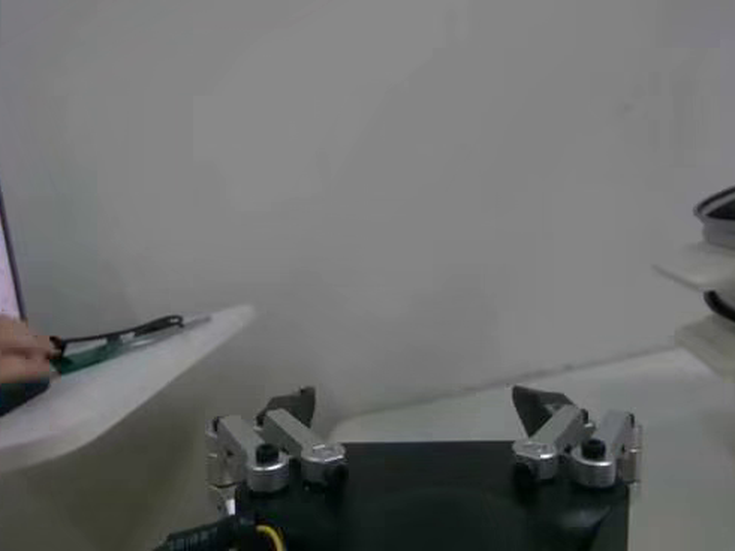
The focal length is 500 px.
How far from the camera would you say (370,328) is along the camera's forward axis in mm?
701

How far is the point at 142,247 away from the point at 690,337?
68.0cm

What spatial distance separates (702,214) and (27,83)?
83.5 centimetres

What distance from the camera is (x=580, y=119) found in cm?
61.0

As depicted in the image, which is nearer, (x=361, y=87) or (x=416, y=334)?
(x=361, y=87)

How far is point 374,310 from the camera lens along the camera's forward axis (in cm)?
69.5

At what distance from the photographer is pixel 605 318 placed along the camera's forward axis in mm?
652

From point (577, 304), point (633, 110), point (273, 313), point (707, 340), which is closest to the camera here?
point (707, 340)

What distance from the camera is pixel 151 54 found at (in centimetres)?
66.9

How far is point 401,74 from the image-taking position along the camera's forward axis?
2.069 feet

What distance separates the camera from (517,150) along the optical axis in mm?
628

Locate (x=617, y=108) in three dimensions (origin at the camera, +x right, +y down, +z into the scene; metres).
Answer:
(0.310, -0.206, 0.600)

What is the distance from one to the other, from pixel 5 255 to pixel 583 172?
0.746m

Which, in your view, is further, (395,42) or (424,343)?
(424,343)

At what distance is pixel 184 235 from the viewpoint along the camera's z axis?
2.335 ft

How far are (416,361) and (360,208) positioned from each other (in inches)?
9.03

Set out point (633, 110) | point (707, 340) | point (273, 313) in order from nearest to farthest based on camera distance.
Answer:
1. point (707, 340)
2. point (633, 110)
3. point (273, 313)

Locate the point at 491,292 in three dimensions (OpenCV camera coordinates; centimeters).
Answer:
(17.0, 2.4, 66.8)

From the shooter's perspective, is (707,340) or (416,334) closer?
(707,340)

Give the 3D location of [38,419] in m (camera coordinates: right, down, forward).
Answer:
(-0.246, 0.108, 0.373)

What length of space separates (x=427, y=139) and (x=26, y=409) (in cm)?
51.4

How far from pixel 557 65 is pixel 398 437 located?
50.5 centimetres

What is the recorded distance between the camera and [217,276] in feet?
2.350
